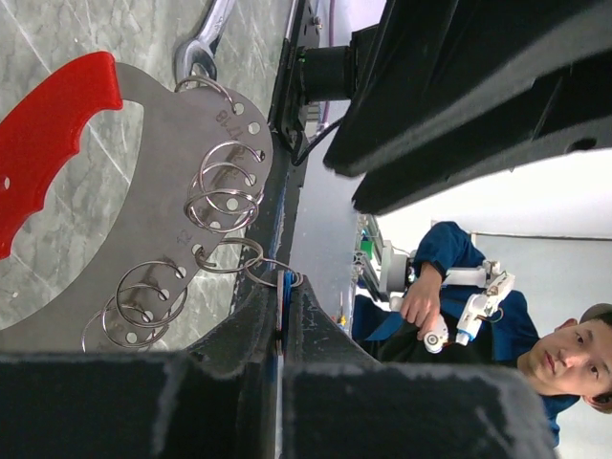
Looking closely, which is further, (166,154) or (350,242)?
(350,242)

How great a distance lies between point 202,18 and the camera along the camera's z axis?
0.32 meters

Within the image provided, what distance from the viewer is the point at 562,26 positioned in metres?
0.11

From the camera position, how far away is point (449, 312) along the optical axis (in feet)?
3.68

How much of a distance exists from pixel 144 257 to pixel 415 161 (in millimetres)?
104

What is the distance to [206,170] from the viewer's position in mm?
142

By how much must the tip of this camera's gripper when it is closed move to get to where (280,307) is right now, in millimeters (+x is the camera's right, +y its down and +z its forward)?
(0, 2, -44)

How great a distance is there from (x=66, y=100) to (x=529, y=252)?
238.2 centimetres

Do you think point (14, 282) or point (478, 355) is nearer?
point (14, 282)

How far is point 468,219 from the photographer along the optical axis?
7.204ft

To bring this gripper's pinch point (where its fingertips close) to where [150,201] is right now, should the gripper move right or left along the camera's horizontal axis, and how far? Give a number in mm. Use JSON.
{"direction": "left", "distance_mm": 48}

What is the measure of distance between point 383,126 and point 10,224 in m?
0.13

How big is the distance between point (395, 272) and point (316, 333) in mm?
1113

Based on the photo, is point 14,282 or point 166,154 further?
point 14,282

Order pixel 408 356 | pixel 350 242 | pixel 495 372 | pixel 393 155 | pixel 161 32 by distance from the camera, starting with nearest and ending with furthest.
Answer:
pixel 495 372
pixel 393 155
pixel 161 32
pixel 350 242
pixel 408 356

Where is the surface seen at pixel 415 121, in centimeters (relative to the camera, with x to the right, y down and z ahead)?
(3.4, -3.3, 12.7)

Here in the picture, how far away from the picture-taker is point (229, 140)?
0.14m

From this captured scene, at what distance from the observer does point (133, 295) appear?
142mm

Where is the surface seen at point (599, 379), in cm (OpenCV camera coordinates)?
(65.4, 33.4, 90.9)

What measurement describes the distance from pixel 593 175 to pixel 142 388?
79.16 inches

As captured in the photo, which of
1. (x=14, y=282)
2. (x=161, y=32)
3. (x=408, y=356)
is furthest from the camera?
(x=408, y=356)

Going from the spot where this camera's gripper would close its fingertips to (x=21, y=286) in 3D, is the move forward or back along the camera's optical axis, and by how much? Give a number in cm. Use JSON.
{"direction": "forward", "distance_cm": 3.9}

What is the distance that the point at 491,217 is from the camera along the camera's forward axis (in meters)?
2.13

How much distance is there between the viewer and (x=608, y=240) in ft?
6.76

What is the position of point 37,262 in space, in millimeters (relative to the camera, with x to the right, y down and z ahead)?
(-128, 16, 195)

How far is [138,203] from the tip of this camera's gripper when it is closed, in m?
0.06

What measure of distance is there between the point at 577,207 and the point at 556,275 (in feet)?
1.24
